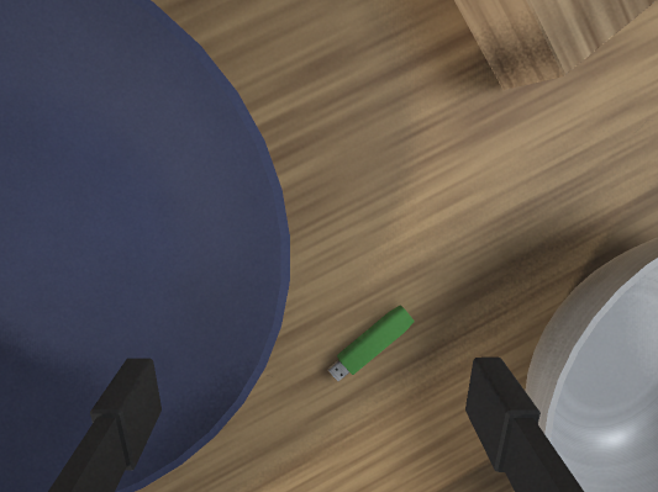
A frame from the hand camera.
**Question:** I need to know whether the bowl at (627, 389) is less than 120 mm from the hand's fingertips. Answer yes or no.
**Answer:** no

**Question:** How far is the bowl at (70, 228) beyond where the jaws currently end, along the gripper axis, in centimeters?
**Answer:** about 6.0 cm

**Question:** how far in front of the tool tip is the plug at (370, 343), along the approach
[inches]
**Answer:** about 2.9 in

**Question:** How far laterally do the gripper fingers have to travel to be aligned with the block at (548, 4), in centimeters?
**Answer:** right: 7.5 cm

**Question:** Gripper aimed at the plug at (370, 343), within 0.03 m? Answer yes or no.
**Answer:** no

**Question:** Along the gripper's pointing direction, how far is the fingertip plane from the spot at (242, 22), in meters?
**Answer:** about 0.085 m

